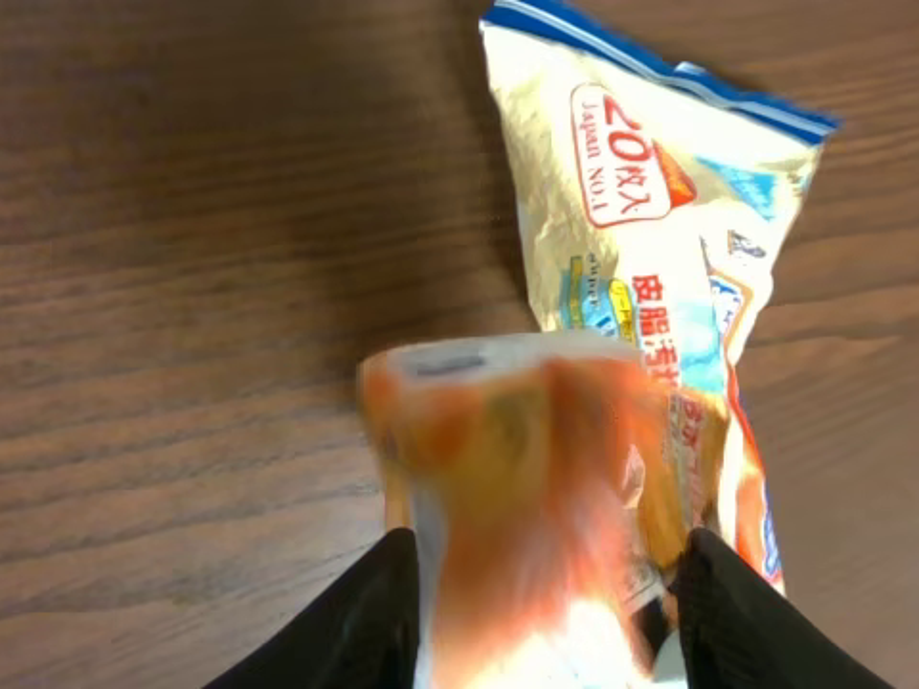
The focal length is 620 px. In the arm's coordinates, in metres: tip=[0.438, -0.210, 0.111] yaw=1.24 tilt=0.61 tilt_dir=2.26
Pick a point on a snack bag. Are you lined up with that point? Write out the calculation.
Snack bag: pixel (665, 159)
Going straight down, the gripper lands at: (421, 466)
Offset right in the picture ≈ 0.048 m
Offset up in the picture ≈ 0.083 m
Picture right, in the arm's axes = (cos(yaw), sin(yaw)) = (cos(1.24), sin(1.24)) = (0.325, 0.946)
Picture up, in the arm's axes = (-sin(yaw), cos(yaw)) = (-0.946, 0.325)
Move = offset right × picture right + offset up × picture up = 0.048 × (0.325, 0.946) + 0.083 × (-0.946, 0.325) = (-0.063, 0.072) m
Goal = tip + move = (0.438, -0.210) + (-0.063, 0.072) = (0.375, -0.138) m
Length of the move = √((-0.063)² + 0.072²) = 0.096 m
Lined up (within 0.02 m)? 0.096 ≥ 0.02, so no
